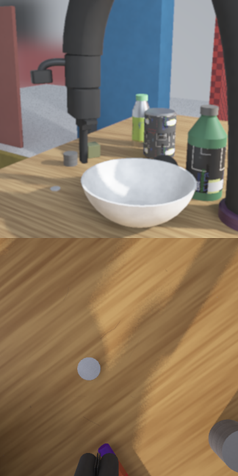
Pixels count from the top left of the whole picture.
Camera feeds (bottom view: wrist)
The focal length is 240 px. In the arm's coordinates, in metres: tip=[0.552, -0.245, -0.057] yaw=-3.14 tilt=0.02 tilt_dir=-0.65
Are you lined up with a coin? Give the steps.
Coin: pixel (89, 368)
Spot straight below the gripper: (103, 438)
Gap right in the image ≈ -0.012 m
Gap up in the image ≈ 0.058 m
Image right, in the arm's axes = (cos(yaw), sin(yaw)) = (cos(-3.14), sin(-3.14)) = (-1.000, -0.002)
Image up, in the arm's axes = (-sin(yaw), cos(yaw)) = (0.002, -1.000)
Move = gap right × image right + gap up × image up = -0.012 × (-1.000, -0.002) + 0.058 × (0.002, -1.000) = (0.012, -0.058) m
New position = tip + move = (0.552, -0.245) + (0.012, -0.058) = (0.564, -0.303) m
Distance to move = √(0.012² + (-0.058)²) = 0.059 m
Lined up (within 0.02 m)? 0.059 ≥ 0.02, so no
